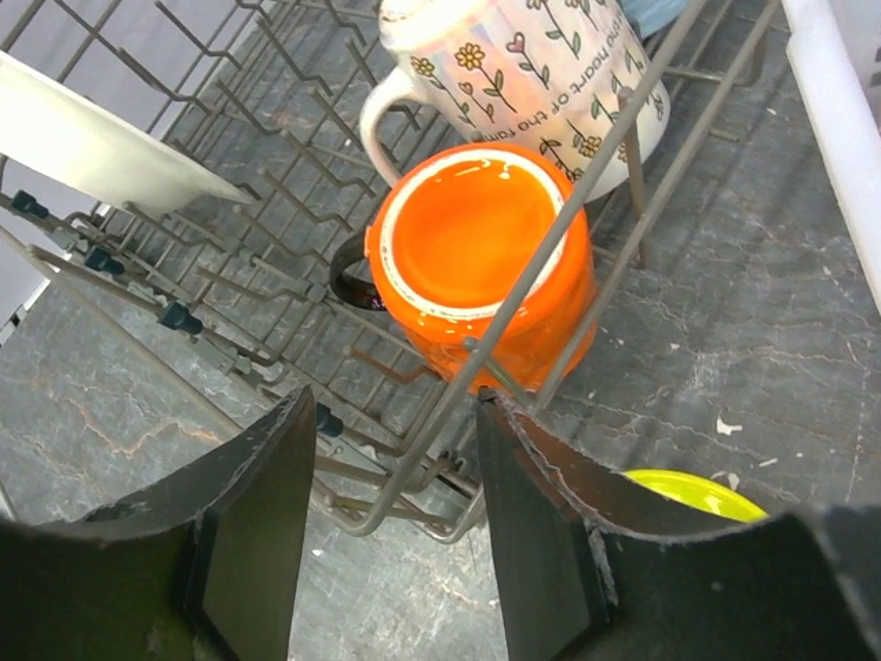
> Is the orange mug at pixel (446, 244) or the patterned mug at pixel (519, 65) located closer to the gripper's fingertips?
1. the orange mug
2. the patterned mug
1
> Is the direct distance between the white plate at pixel (8, 106) and the gripper's fingertips over 23 inches?
1. No
2. Yes
1
